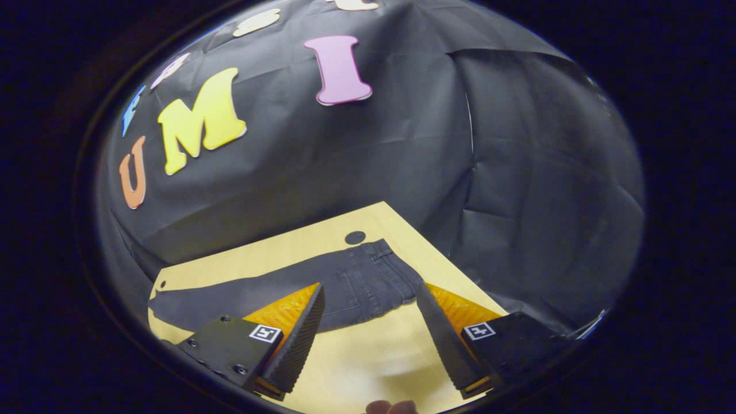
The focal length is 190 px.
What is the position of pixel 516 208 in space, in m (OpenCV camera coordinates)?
(0.584, -0.015, 0.566)

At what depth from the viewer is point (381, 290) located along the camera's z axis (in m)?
0.268

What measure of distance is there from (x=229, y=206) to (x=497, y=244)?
42.25 inches

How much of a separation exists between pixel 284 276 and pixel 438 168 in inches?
23.67

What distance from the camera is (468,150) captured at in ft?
1.990

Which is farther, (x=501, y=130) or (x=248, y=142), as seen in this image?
(x=501, y=130)

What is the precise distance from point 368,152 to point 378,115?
0.431 ft

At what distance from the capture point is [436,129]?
0.543 m

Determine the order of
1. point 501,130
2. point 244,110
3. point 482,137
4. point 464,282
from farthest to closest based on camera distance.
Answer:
1. point 482,137
2. point 501,130
3. point 244,110
4. point 464,282

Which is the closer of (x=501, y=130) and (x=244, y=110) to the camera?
(x=244, y=110)

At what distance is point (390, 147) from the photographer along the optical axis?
1.769 feet

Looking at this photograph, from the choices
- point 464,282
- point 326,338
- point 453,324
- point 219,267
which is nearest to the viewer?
point 453,324

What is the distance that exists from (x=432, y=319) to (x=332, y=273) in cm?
25.9

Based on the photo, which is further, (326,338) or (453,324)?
(326,338)

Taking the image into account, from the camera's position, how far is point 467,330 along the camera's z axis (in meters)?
0.062

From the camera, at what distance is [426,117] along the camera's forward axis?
518 millimetres

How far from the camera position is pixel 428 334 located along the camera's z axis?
0.644 ft

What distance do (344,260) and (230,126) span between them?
497 mm

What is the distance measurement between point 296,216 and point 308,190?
101mm

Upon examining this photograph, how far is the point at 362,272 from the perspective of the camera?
0.312m

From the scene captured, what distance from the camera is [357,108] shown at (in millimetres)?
448

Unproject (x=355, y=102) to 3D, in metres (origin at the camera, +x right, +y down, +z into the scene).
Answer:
(-0.041, -0.348, 0.436)

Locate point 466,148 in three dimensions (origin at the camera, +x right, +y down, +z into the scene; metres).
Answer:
(0.370, -0.273, 0.600)
